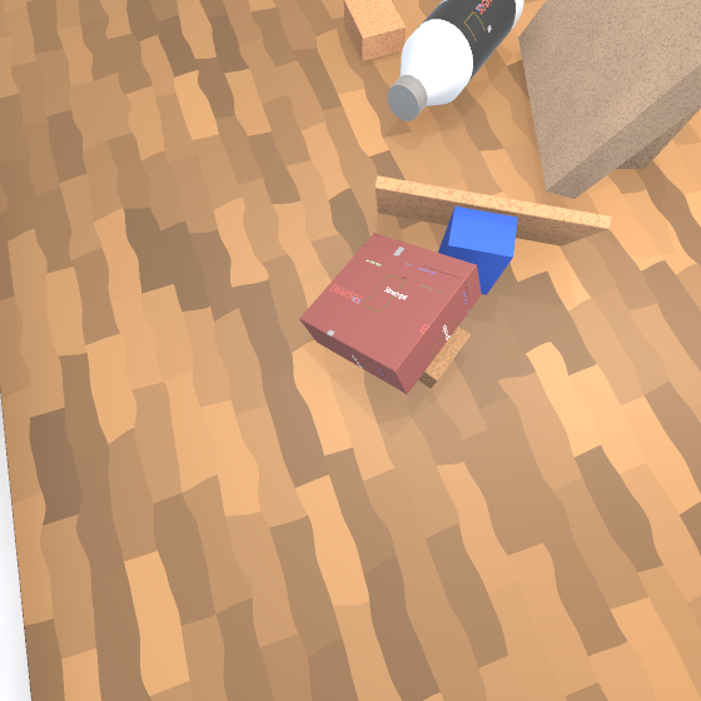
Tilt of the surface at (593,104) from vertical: 20°
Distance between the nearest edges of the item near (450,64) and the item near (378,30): 21 mm
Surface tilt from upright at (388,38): 1°
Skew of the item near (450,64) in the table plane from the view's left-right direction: 55°
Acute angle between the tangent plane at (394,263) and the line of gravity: 65°
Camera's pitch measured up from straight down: 18°
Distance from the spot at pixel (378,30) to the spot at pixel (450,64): 93 mm
